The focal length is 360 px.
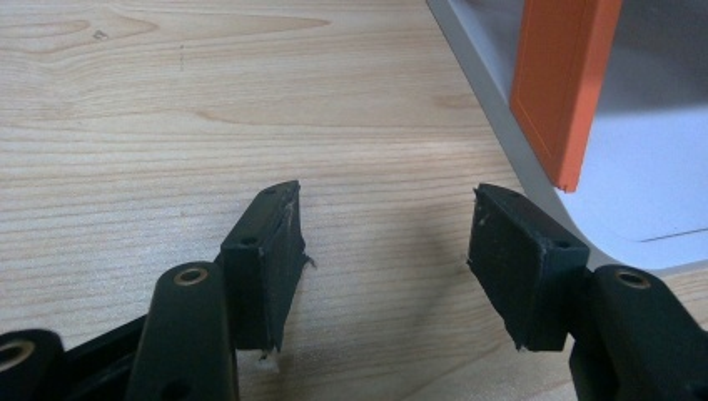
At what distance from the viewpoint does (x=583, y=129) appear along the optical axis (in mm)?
108

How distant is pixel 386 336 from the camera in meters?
0.098

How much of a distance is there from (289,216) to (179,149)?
5.9 cm

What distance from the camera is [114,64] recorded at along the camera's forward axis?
0.135 meters

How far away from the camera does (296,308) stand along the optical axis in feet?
0.325

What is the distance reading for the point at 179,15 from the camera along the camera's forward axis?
154mm

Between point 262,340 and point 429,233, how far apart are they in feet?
0.210

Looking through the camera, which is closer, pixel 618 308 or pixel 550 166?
pixel 618 308

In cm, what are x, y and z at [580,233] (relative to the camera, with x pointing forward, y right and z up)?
(11.0, 6.9, -1.0)

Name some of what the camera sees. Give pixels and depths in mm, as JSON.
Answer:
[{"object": "grey base plate", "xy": [643, 191], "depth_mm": 127}]

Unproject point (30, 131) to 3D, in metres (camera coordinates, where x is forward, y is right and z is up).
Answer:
(0.116, -0.105, 0.023)

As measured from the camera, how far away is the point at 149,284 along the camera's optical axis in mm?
97

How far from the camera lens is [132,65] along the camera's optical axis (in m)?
0.136

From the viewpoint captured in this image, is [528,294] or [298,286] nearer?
[528,294]

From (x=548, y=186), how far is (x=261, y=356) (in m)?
0.102

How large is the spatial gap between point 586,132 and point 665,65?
105 mm

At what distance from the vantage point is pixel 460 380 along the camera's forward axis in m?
0.095

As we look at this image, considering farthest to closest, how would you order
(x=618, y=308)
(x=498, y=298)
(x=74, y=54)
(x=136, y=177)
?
(x=74, y=54) > (x=136, y=177) > (x=498, y=298) > (x=618, y=308)
